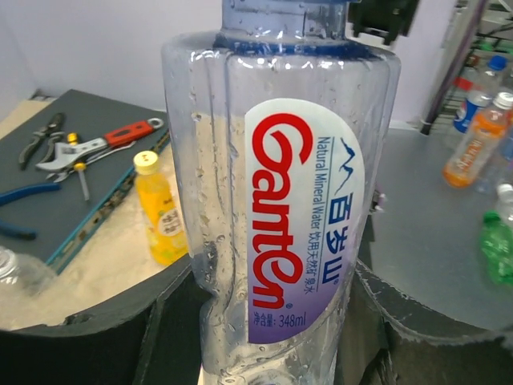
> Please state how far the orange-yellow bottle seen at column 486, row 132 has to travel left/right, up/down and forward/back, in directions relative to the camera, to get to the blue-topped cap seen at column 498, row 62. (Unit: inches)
right by 2.2 / up by 6.2 / forward by 2.1
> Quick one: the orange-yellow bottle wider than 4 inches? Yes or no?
no
